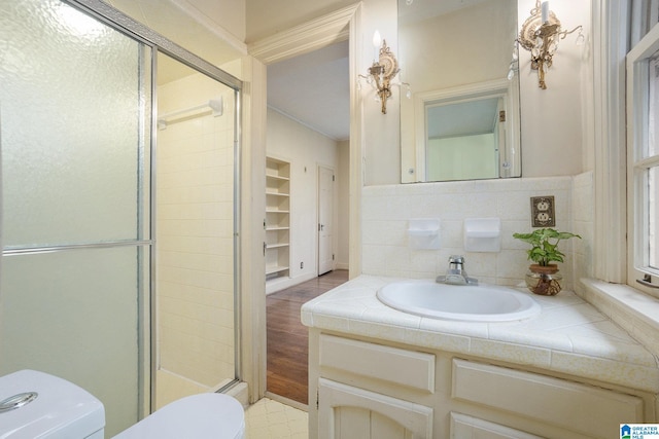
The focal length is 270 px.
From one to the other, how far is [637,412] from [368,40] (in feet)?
5.38

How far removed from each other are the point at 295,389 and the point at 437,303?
4.17ft

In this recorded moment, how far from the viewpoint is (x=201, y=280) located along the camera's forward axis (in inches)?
80.0

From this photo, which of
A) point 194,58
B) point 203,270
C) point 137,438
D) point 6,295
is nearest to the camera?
point 137,438

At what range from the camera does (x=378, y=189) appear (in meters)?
1.37

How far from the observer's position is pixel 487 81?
1.21 m

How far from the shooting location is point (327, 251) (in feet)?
17.8

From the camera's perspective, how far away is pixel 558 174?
1085 mm

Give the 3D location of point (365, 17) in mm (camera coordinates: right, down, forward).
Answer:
(186, -1057, 1423)

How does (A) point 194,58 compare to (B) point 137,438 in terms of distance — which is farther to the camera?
(A) point 194,58

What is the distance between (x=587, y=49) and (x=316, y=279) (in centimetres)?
444

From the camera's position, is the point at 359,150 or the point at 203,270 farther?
the point at 203,270

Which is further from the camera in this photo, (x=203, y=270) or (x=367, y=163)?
(x=203, y=270)

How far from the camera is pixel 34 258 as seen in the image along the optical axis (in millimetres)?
1051

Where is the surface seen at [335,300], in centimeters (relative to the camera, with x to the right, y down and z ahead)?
(2, 28, 94)

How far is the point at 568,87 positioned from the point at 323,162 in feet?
14.1

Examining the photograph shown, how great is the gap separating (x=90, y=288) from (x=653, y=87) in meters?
2.12

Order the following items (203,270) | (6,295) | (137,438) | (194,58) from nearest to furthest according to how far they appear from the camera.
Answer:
(137,438) → (6,295) → (194,58) → (203,270)

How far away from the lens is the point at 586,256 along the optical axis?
97 cm

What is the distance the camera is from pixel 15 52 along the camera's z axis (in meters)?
1.00

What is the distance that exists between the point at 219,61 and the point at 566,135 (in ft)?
6.56

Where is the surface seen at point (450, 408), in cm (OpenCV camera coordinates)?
(32, 51, 73)

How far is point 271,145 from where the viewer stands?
395 centimetres
